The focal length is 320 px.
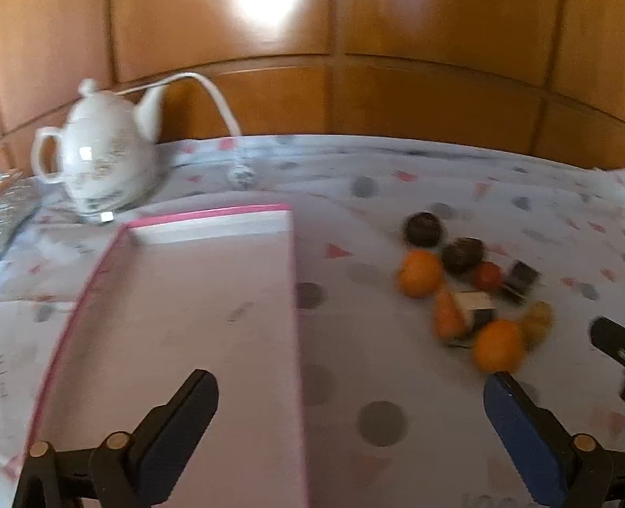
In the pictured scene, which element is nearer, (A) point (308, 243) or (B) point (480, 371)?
(B) point (480, 371)

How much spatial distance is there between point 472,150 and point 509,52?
20.3 cm

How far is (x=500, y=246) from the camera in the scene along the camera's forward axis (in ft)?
1.049

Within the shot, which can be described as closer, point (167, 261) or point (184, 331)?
point (184, 331)

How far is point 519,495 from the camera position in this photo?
0.396ft

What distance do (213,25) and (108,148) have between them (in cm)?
24.3

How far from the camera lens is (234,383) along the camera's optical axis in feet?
0.638

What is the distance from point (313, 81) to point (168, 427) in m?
0.502

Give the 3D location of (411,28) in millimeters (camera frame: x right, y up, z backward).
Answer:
(140, 355, -393)

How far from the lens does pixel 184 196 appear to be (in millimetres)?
409

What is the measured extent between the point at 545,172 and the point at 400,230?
387mm

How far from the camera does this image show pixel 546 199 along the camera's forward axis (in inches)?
15.06

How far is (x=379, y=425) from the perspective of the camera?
0.562 feet

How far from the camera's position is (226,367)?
20.4cm

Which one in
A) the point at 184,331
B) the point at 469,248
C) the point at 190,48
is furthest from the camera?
the point at 190,48

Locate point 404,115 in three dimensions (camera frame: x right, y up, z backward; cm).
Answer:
(14.7, 23.4, -48.7)

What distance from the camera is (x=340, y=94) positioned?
1.545 ft

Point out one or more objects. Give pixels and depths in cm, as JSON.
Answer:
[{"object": "white ceramic teapot", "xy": [101, 158], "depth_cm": 33.8}, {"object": "pink tray", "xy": [185, 331], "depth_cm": 22.9}, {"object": "glossy wooden panel wall", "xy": [353, 17], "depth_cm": 38.9}]
